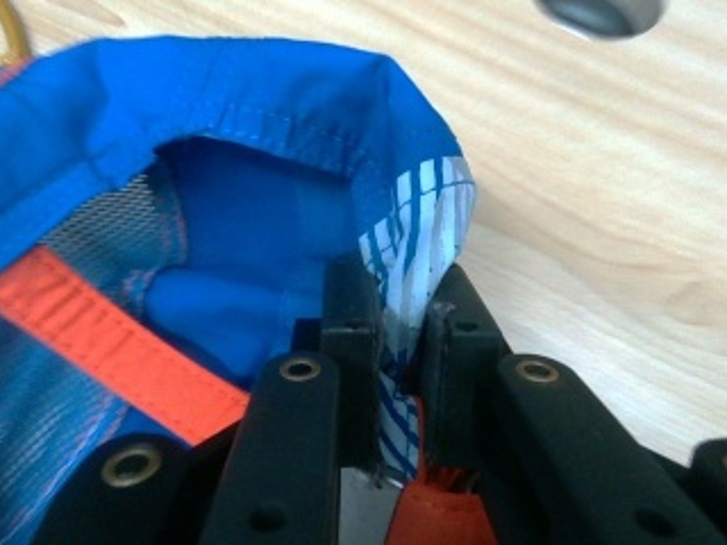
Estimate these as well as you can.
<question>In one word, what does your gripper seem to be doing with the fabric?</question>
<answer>Grasping</answer>
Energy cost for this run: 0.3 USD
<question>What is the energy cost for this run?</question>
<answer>The energy cost for this run is 0.3 USD.</answer>
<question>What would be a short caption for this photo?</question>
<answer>Gripper holding a blue fabric item</answer>
<question>Tell me if the point located at x=103, y=339 is beyond 7 in from the camera. (yes/no)</question>
<answer>No</answer>
<question>What is the distance between the camera and the surface at x=241, y=278? No need to be exact.</question>
<answer>I'd estimate 5 in.</answer>
<question>Could you estimate how far the surface at x=641, y=269 is from the camera? No need to be exact.</question>
<answer>About 6 in.</answer>
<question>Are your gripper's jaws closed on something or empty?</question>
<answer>Closed on fabric</answer>
